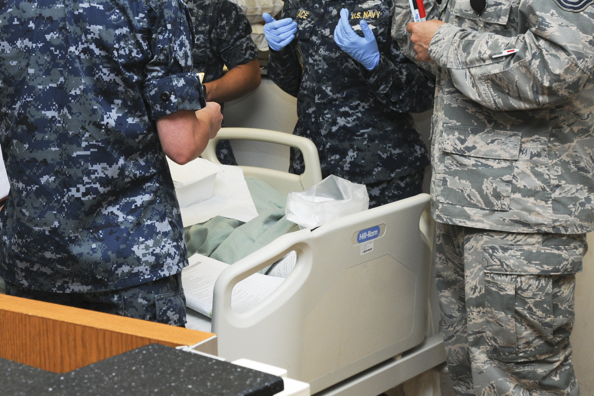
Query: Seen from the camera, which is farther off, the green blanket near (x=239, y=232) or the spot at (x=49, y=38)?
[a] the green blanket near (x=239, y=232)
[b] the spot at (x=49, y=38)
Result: a
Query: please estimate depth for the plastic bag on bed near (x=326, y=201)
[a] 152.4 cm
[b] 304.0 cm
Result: b
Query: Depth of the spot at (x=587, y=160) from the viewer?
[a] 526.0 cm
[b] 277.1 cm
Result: b
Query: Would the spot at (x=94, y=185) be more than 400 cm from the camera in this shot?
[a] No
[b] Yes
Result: a
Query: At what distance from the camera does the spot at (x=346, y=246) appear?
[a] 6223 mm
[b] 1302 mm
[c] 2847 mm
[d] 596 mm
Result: c
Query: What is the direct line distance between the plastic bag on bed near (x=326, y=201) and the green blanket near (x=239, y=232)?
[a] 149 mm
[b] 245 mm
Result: b
